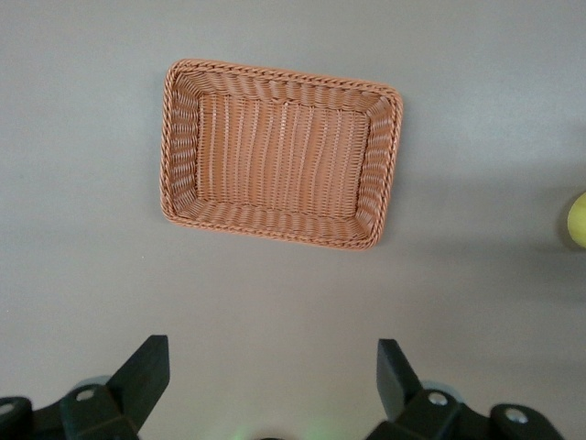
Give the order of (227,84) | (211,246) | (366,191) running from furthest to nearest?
1. (211,246)
2. (366,191)
3. (227,84)

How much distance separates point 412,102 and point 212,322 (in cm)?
49.3

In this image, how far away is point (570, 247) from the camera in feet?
1.891

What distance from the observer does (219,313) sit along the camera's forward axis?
2.051 feet

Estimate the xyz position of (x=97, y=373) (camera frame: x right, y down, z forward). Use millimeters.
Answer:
(-372, 281, 660)

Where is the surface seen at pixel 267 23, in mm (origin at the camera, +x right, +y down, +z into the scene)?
(-42, -299, 525)

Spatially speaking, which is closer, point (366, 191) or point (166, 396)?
point (366, 191)

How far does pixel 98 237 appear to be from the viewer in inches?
23.84

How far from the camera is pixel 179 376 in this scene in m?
0.654

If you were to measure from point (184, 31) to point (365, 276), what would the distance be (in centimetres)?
48.0

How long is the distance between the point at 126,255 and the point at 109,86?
276mm

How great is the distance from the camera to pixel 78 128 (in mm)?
569

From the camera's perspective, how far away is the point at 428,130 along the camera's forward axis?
54.7 cm

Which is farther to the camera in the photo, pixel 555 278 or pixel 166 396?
pixel 166 396

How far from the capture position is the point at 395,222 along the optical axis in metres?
0.579

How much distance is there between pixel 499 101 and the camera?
1.751ft

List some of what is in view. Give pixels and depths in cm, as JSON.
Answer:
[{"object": "brown basket", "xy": [282, 154], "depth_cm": 56.5}]

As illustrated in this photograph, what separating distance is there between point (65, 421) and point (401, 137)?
0.542 m
